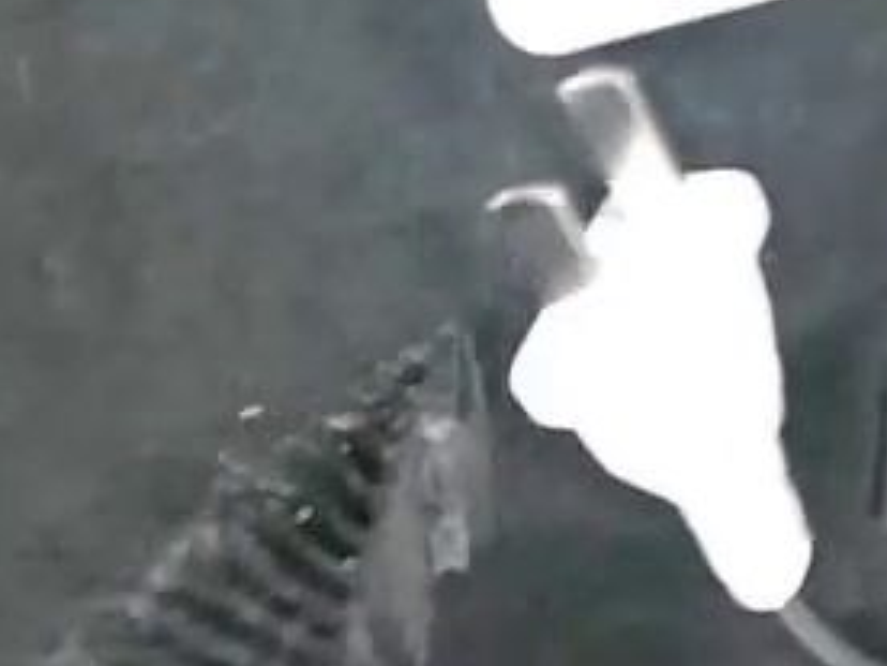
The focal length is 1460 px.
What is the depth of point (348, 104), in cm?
11.3
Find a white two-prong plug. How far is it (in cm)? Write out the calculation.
Location: (647, 358)
Opposite edges: (515, 362), (773, 327)
Size in pixels = √((773 − 515)² + (362 − 327)²) = 260 px
True size ≈ 2.3 cm
Depth = focal length × true size / size in pixels = 1460 × 2.3 / 260 = 12.9 cm
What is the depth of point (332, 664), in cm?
9.1
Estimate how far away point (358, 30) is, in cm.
11.1
